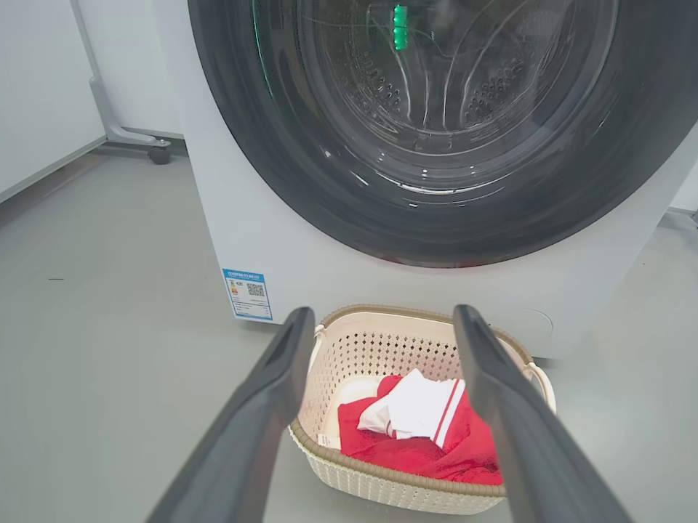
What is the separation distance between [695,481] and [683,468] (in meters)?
0.023

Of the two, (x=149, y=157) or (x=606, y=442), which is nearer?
(x=606, y=442)

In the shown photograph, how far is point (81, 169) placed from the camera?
3.191ft

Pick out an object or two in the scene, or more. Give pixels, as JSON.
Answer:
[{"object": "washing machine", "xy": [348, 280]}]

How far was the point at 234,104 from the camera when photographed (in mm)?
368

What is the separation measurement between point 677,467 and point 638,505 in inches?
5.00

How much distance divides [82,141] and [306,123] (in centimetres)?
94.3

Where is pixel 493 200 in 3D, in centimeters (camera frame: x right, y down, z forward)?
(16.3, -6.8, 39.0)

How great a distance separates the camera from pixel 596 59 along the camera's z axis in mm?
309

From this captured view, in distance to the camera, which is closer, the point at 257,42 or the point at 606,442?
the point at 257,42

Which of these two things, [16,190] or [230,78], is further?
[16,190]

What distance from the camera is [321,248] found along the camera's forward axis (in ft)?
1.707

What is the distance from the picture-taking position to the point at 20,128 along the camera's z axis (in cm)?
85.7

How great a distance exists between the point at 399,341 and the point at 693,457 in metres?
0.541

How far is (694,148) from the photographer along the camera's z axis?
33.1 cm

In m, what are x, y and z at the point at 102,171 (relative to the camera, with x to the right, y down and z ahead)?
(-0.639, -0.235, 0.975)

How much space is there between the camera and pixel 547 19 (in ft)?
1.068

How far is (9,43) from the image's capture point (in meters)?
0.793
